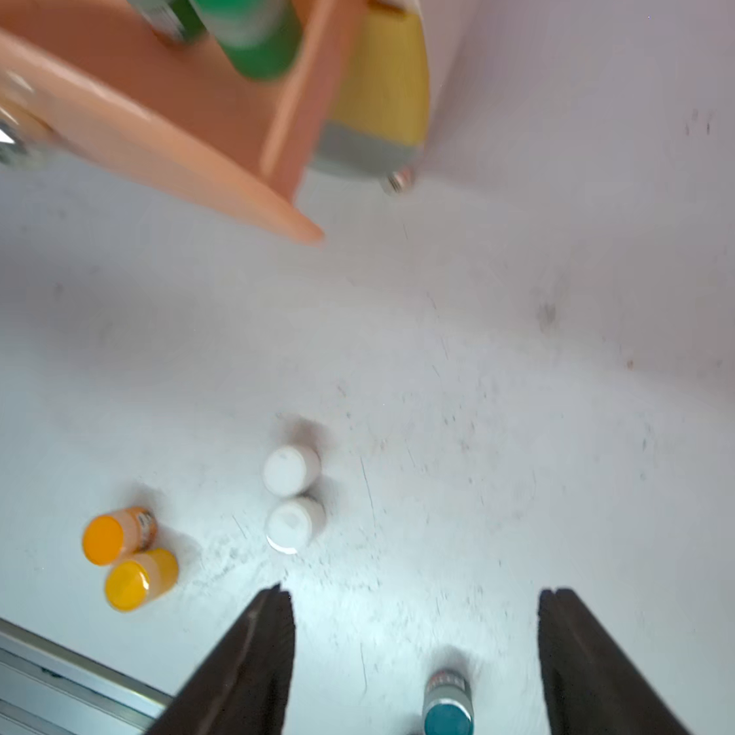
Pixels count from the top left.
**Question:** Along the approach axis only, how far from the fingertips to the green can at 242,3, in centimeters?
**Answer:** 13.0 cm.

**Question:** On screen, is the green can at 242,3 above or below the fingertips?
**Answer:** Above.

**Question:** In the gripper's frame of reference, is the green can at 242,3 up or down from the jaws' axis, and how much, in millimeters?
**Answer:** Up by 125 mm.

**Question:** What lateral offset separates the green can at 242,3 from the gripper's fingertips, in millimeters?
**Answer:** Left by 66 mm.

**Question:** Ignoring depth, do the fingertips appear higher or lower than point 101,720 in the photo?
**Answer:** Higher.

